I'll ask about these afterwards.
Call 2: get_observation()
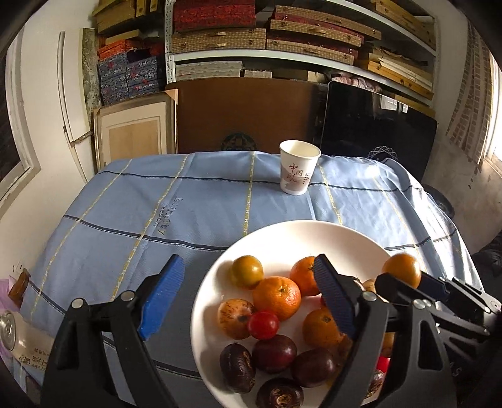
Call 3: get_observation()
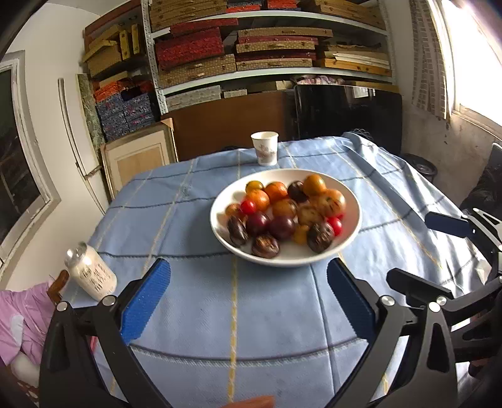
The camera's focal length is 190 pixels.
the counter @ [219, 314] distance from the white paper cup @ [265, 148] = 0.416 m
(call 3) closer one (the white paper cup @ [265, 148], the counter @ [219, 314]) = the counter
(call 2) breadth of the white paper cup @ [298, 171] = 0.061 m
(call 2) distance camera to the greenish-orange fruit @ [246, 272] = 0.187 m
